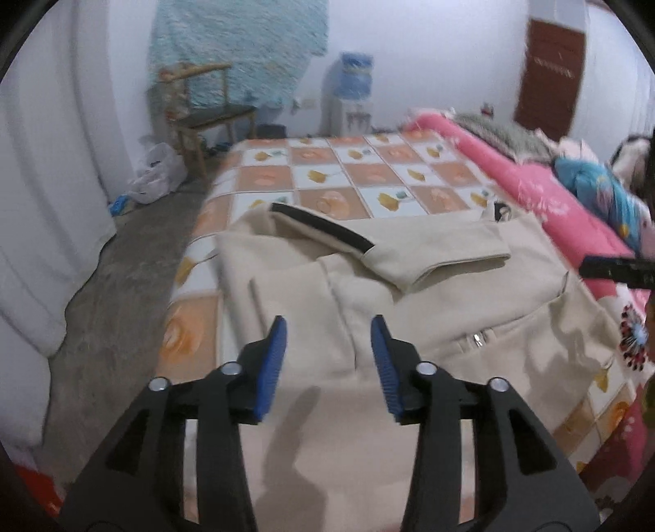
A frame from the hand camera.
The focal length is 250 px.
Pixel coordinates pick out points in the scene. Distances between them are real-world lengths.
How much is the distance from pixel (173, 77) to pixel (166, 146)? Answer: 21.2 inches
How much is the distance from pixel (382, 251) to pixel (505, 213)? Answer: 11.9 inches
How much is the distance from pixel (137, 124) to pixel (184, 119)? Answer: 19.3 inches
